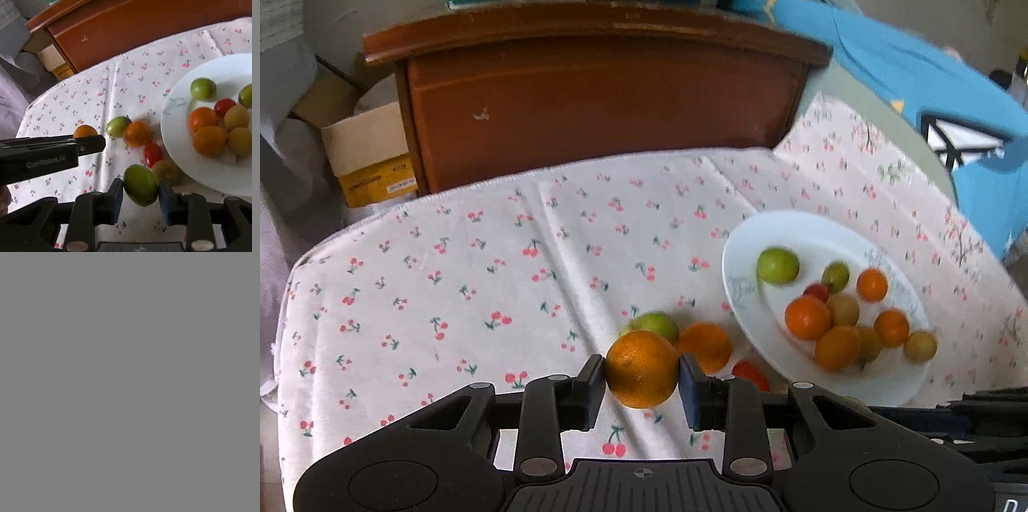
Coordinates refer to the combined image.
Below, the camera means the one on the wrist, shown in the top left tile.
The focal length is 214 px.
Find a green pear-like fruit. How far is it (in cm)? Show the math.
Location: (116, 127)
Edge pixels: (109, 136), (127, 116)
Size in the image = sqrt((127 - 109)^2 + (136 - 116)^2) = 27 px
True size ≈ 3.4 cm
Depth = focal length * true size / size in the image = 214 * 3.4 / 27 = 26.9 cm
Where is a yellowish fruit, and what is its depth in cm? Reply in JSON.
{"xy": [166, 172], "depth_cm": 20.0}
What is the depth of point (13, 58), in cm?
51.0
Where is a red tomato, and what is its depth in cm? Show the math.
Location: (152, 154)
Edge pixels: (144, 160), (160, 147)
Size in the image = sqrt((160 - 144)^2 + (160 - 147)^2) = 21 px
True size ≈ 2.3 cm
Depth = focal length * true size / size in the image = 214 * 2.3 / 21 = 23.4 cm
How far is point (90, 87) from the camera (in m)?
0.40
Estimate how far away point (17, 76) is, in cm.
53.9
